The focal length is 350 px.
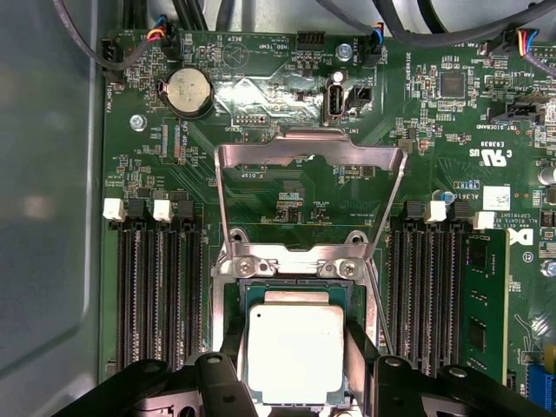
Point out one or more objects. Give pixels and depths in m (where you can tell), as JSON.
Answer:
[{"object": "green motherboard", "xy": [347, 186], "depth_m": 0.162}, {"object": "thin silver load plate", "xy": [308, 150]}, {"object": "square metal-framed socket", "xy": [291, 261], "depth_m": 0.157}, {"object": "round coin battery", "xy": [189, 91], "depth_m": 0.156}, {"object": "cpu", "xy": [293, 354], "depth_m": 0.154}]

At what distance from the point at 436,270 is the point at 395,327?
0.033m

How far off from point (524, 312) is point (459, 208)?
0.222 ft

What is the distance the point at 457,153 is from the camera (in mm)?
163

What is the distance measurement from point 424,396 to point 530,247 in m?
0.116

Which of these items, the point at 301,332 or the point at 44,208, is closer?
the point at 44,208

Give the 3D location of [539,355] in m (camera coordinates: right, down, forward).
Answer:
(0.127, 0.068, 0.164)

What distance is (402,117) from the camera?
0.163 m

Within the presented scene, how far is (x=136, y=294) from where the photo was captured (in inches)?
6.23

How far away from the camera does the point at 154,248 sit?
15.8cm

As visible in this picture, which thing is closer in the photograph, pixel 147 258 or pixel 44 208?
pixel 44 208

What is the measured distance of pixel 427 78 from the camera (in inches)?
6.42

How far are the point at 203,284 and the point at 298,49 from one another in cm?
11.9

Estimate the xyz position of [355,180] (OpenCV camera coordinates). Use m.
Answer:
(0.037, -0.016, 0.163)

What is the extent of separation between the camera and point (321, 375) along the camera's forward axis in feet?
0.512

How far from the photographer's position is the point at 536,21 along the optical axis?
17.5 centimetres

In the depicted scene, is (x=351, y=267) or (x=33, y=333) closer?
(x=33, y=333)

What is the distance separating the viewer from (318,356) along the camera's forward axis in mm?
155
